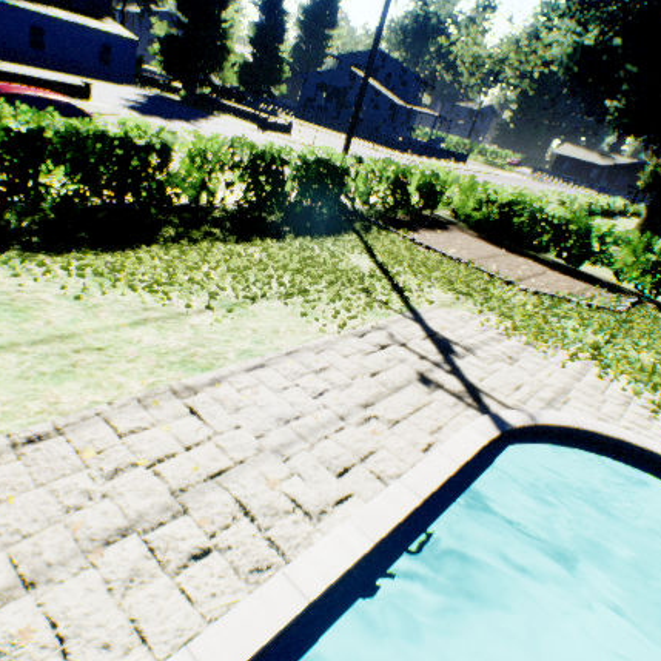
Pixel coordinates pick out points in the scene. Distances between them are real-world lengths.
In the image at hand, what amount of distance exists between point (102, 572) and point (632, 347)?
11.2 meters

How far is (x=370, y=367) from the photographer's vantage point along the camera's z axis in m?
6.99

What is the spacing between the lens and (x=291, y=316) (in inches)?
304

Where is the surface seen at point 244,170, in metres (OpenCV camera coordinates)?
(-2.03, -3.75, 11.09)

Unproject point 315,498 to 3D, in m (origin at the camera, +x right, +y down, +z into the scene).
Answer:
(-0.16, 1.48, 4.53)

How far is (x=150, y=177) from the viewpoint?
30.8 ft

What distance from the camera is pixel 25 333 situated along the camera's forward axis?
5380 mm

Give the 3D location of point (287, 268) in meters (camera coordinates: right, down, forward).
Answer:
(-0.87, -1.23, 9.49)

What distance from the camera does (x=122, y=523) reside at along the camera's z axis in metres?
3.72

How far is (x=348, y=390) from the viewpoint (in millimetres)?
6291

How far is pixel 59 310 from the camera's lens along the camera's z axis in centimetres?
599

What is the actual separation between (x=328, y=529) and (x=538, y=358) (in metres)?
6.19

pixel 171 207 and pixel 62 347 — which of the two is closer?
pixel 62 347

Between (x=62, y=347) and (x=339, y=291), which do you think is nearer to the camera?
(x=62, y=347)

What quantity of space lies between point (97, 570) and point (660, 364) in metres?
11.1

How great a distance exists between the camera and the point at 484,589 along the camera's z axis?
8150mm

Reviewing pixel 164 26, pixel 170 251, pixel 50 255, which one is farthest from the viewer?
pixel 164 26

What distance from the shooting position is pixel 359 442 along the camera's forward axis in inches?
214

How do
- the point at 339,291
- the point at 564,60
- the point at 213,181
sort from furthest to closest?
the point at 564,60 → the point at 213,181 → the point at 339,291

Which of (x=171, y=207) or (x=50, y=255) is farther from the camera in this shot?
(x=171, y=207)

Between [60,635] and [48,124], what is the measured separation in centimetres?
758

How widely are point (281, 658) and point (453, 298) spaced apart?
825 cm

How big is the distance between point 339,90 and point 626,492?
54827mm
